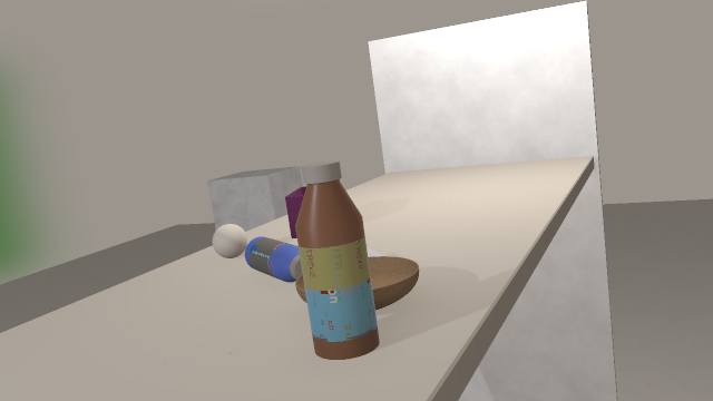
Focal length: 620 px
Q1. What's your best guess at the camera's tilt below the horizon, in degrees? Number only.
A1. 9

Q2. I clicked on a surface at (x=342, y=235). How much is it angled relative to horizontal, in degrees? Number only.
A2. 90

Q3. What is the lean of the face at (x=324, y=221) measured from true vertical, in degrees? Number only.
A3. 25

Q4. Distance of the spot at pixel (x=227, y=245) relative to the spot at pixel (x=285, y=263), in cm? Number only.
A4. 20

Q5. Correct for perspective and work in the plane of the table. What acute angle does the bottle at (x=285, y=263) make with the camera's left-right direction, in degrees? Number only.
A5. 58

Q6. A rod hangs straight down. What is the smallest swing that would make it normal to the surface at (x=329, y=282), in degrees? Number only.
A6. 90

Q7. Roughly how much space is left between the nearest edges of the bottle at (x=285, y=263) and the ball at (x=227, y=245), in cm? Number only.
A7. 9

